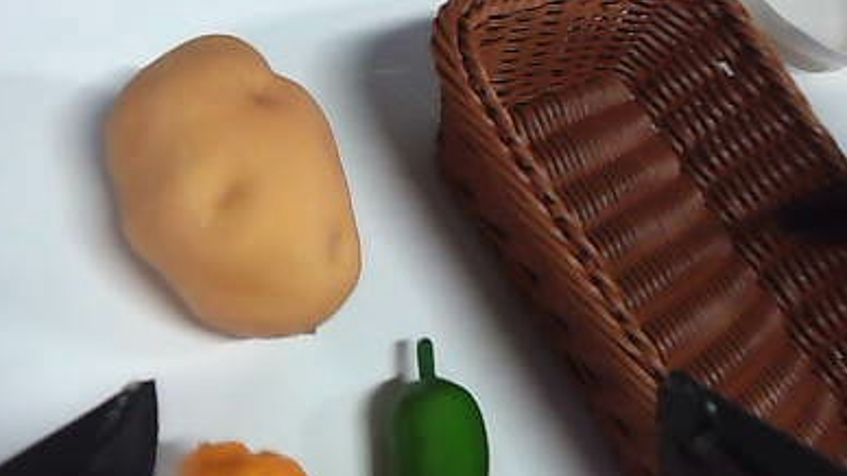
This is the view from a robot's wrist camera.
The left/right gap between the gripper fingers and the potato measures 4.7 centimetres left.
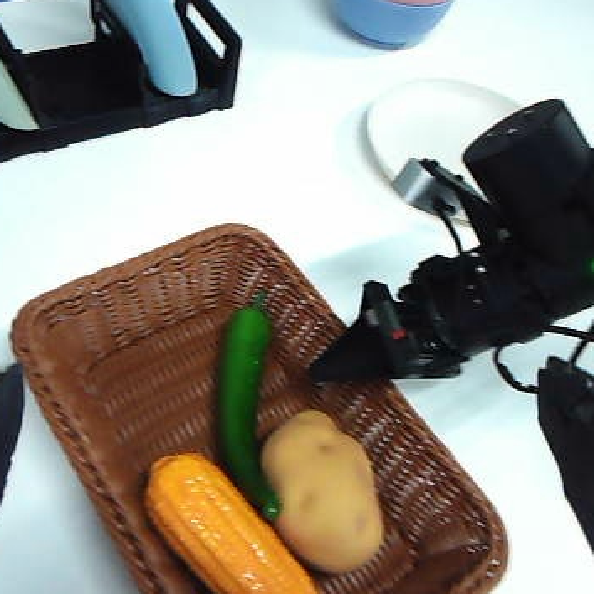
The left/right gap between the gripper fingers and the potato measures 2.2 centimetres right.
